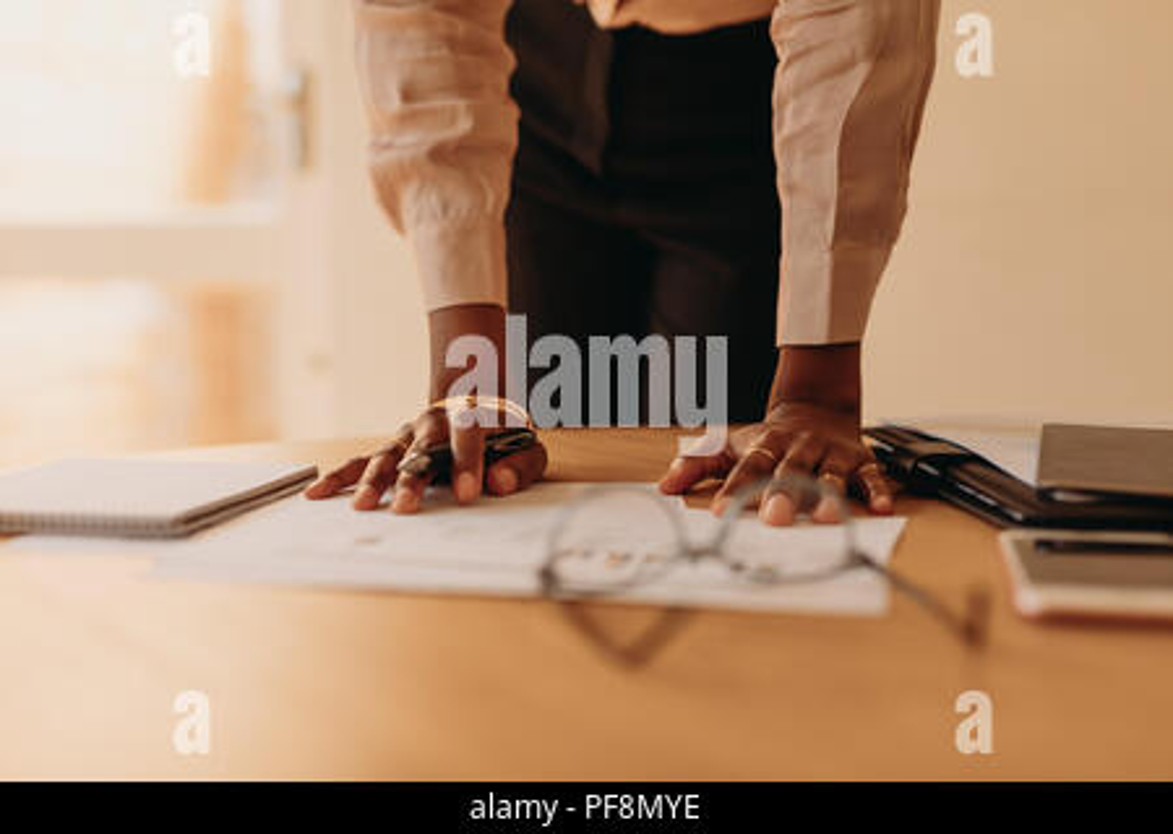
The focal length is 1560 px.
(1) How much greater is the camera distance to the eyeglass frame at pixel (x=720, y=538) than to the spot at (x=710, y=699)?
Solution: 0.103 metres.
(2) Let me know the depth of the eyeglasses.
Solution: 0.750 metres.
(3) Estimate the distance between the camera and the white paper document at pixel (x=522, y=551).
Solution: 0.794 metres.
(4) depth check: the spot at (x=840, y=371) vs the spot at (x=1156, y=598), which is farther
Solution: The spot at (x=840, y=371).
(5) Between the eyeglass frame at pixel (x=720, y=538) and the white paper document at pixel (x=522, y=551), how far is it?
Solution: 0.111 metres.
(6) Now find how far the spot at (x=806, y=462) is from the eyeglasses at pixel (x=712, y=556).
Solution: 0.180 metres.
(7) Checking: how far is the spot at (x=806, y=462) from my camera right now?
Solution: 0.912 metres.
